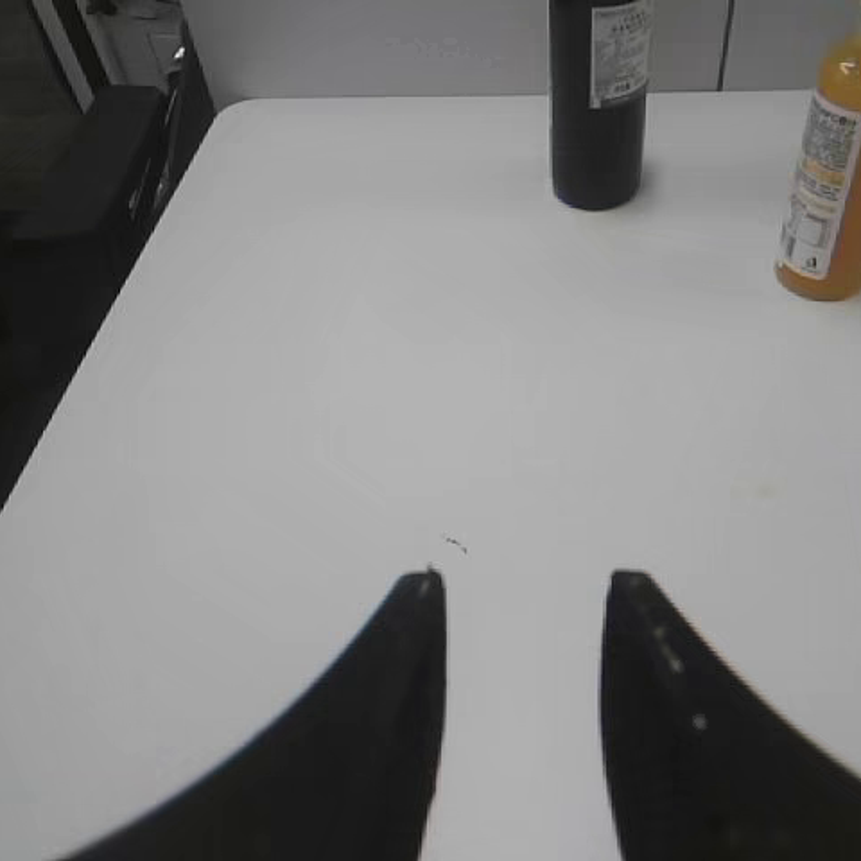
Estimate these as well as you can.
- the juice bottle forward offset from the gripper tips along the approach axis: 35.2 centimeters
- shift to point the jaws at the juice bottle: right 16.7 centimeters / up 2.6 centimeters
